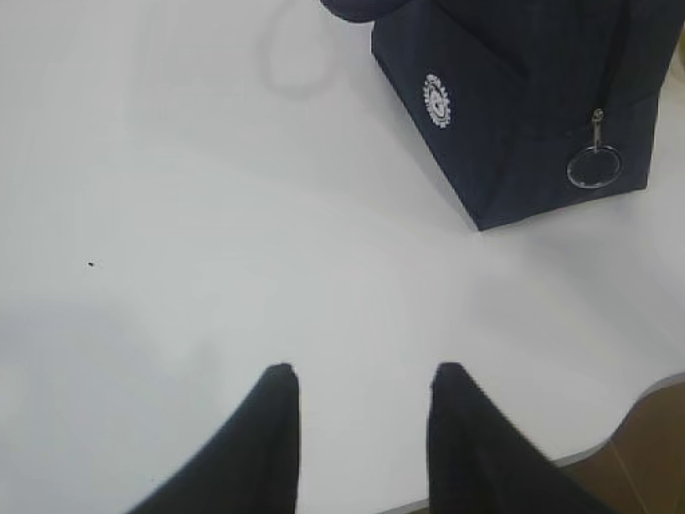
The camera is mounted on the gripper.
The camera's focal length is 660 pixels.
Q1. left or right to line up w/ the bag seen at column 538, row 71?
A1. Right.

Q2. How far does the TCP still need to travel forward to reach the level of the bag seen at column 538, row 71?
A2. 25 centimetres.

